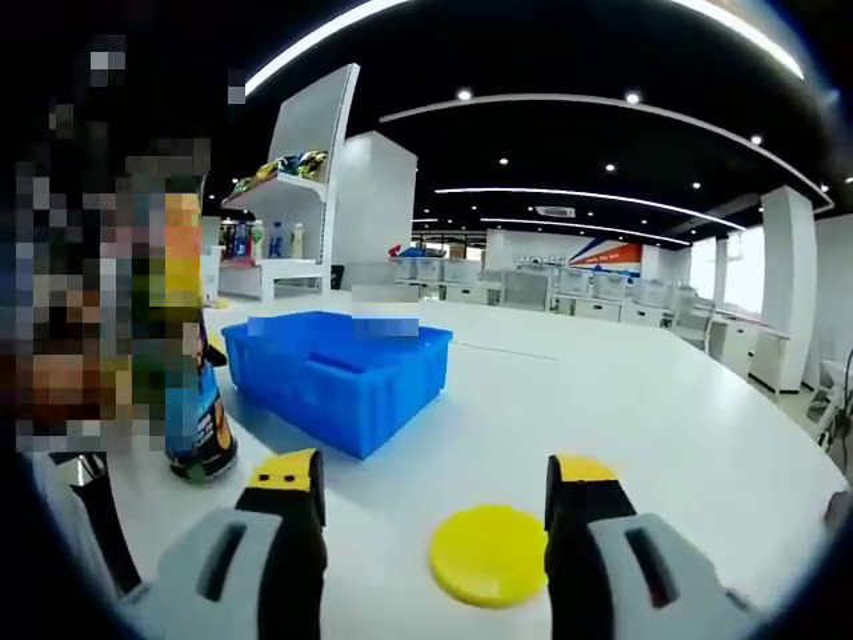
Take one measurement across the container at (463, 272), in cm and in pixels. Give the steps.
True span ≈ 33.6 cm
Edges: (444, 271), (479, 271)
Span in pixels = 479 - 444 = 35 px
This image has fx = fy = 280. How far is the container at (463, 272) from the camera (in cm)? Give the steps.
Distance from the camera = focal length * true span / span in pixels = 280 * 33.6 / 35 = 268.8 cm
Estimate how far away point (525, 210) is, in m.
4.91
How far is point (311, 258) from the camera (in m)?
1.22
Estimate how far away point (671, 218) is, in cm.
408.6
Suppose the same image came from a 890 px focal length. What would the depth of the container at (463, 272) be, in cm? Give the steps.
Distance from the camera = focal length * true span / span in pixels = 890 * 33.6 / 35 = 854.4 cm
